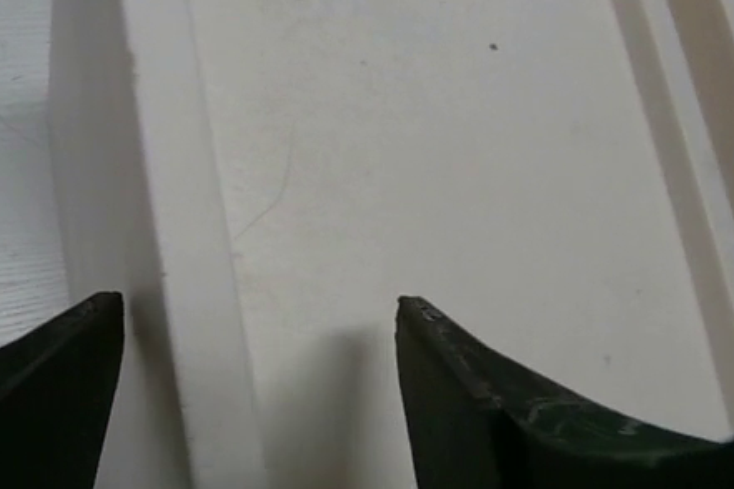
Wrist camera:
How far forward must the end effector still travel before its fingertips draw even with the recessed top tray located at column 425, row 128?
6.2 cm
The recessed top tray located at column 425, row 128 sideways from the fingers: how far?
right by 4.7 cm
